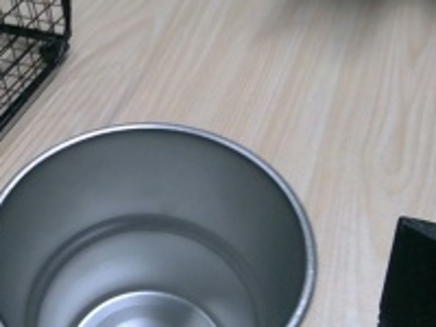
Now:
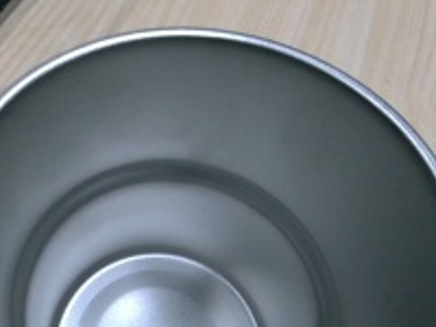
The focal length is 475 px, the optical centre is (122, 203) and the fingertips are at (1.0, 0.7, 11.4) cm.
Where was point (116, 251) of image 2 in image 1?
[111, 290]
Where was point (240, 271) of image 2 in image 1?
[207, 299]
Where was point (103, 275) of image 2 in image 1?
[102, 310]
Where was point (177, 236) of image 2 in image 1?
[157, 276]
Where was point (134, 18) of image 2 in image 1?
[133, 103]
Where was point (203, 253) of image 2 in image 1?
[178, 288]
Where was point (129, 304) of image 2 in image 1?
out of view
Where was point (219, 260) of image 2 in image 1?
[190, 292]
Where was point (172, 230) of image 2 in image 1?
[153, 271]
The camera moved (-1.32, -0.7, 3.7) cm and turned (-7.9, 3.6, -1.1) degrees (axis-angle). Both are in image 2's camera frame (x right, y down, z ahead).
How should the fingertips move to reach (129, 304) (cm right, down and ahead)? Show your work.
Match in image 1: out of view, so can't triangulate
Depth: about 11.3 cm
Right of the camera = (x - centre x) * depth / focal length = (129 - 122) * 11.3 / 475 = 0.2 cm
Down from the camera = (y - centre y) * depth / focal length = (304 - 203) * 11.3 / 475 = 2.4 cm
Offset = (right, down, depth) - fingertips = (0.2, 2.4, 11.3) - (1.0, 0.7, 11.4) = (-0.8, 1.7, -0.1) cm
Is that point where the fingertips would close? maybe
